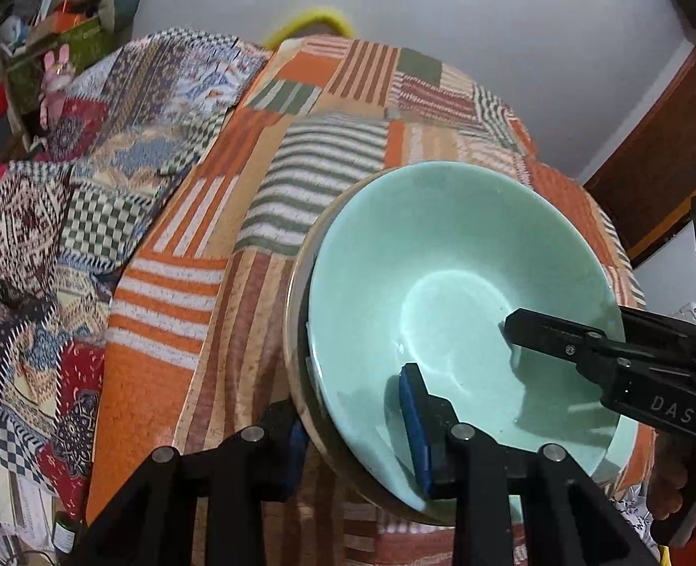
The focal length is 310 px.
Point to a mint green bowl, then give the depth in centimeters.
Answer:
(459, 294), 14.8 centimeters

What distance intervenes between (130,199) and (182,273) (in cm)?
24.5

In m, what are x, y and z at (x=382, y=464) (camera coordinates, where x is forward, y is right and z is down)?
(0.074, 0.009, 0.050)

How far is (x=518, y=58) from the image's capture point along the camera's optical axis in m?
1.12

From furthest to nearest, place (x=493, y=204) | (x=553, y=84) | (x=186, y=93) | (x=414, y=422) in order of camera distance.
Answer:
(x=553, y=84) > (x=186, y=93) > (x=493, y=204) > (x=414, y=422)

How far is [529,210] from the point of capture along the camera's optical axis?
0.13 meters

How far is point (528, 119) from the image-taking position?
148.0 cm

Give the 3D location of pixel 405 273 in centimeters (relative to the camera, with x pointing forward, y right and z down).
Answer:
(13.9, 2.6, -0.4)

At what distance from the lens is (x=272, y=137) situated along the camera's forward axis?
33.9cm

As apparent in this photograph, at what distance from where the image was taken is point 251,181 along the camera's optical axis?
0.987 ft

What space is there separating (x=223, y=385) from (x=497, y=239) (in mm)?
190

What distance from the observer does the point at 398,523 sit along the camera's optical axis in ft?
0.49

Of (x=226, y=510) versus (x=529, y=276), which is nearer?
(x=226, y=510)

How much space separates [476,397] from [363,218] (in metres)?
0.10

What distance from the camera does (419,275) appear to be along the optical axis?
145 millimetres

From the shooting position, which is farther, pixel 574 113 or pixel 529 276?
pixel 574 113

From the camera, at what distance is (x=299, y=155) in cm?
30.3

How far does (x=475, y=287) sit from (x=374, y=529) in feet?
0.53
